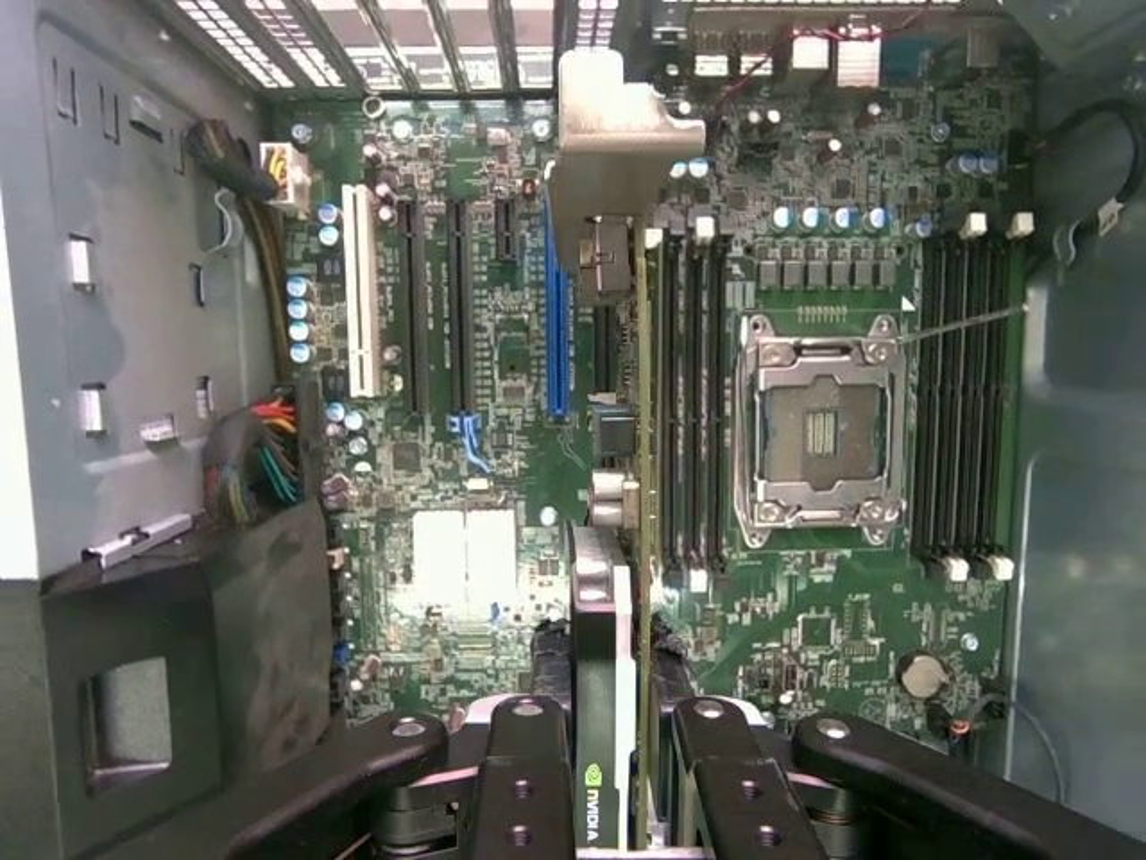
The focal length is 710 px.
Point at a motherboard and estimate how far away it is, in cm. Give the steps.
Pixel: (846, 224)
Edge pixels: (327, 424), (1013, 386)
Apparent span = √((1013 − 327)² + (424 − 386)²) = 687 px
Actual span ≈ 30.2 cm
Distance from the camera = focal length × actual span / apparent span = 710 × 30.2 / 687 = 31.2 cm
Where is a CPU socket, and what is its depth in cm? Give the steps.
Pixel: (817, 402)
Edge pixels: (817, 524), (820, 336)
Apparent span = √((820 − 817)² + (524 − 336)²) = 188 px
Actual span ≈ 8.3 cm
Distance from the camera = focal length × actual span / apparent span = 710 × 8.3 / 188 = 31.3 cm
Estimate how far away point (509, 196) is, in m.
0.298
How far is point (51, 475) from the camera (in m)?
0.170
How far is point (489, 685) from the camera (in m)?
0.322
